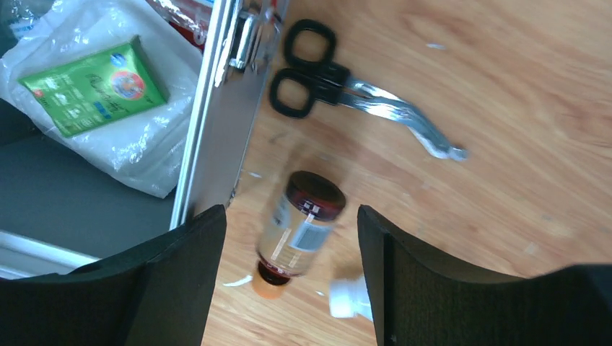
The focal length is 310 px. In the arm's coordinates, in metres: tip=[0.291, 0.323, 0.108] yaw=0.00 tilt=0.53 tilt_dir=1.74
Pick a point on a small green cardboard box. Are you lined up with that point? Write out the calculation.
Small green cardboard box: at (102, 88)
Going straight down, the gripper lands at: (307, 157)
Error right in the image: about -0.095 m
Error up in the image: about 0.056 m
Image right, in the arm's axes = (cos(yaw), sin(yaw)) = (cos(0.00), sin(0.00)) = (1.000, 0.000)
Image up, in the arm's axes = (-sin(yaw), cos(yaw)) = (0.000, 1.000)
Move = error right * image right + error up * image up = -0.095 * (1.000, 0.000) + 0.056 * (0.000, 1.000) = (-0.095, 0.056) m
Target = tip + move = (0.291, 0.323) + (-0.095, 0.056) = (0.196, 0.379) m
Distance to move = sqrt((-0.095)^2 + 0.056^2) = 0.110 m
Lined up (within 0.02 m)? 0.110 >= 0.02, so no
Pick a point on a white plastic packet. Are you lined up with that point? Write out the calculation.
White plastic packet: at (133, 148)
Going straight down, the gripper lands at: (307, 157)
Error right in the image: about -0.097 m
Error up in the image: about 0.021 m
Image right, in the arm's axes = (cos(yaw), sin(yaw)) = (cos(0.00), sin(0.00)) = (1.000, 0.000)
Image up, in the arm's axes = (-sin(yaw), cos(yaw)) = (0.000, 1.000)
Move = error right * image right + error up * image up = -0.097 * (1.000, 0.000) + 0.021 * (0.000, 1.000) = (-0.097, 0.021) m
Target = tip + move = (0.291, 0.323) + (-0.097, 0.021) = (0.194, 0.344) m
Distance to move = sqrt((-0.097)^2 + 0.021^2) = 0.099 m
Lined up (within 0.02 m)? 0.099 >= 0.02, so no
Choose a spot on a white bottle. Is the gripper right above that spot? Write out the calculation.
White bottle: at (349, 298)
Going straight down, the gripper lands at: (307, 157)
Error right in the image: about 0.035 m
Error up in the image: about -0.103 m
Image right, in the arm's axes = (cos(yaw), sin(yaw)) = (cos(0.00), sin(0.00)) = (1.000, 0.000)
Image up, in the arm's axes = (-sin(yaw), cos(yaw)) = (0.000, 1.000)
Move = error right * image right + error up * image up = 0.035 * (1.000, 0.000) + (-0.103) * (0.000, 1.000) = (0.035, -0.103) m
Target = tip + move = (0.291, 0.323) + (0.035, -0.103) = (0.326, 0.220) m
Distance to move = sqrt(0.035^2 + (-0.103)^2) = 0.109 m
Lined up (within 0.02 m)? 0.109 >= 0.02, so no
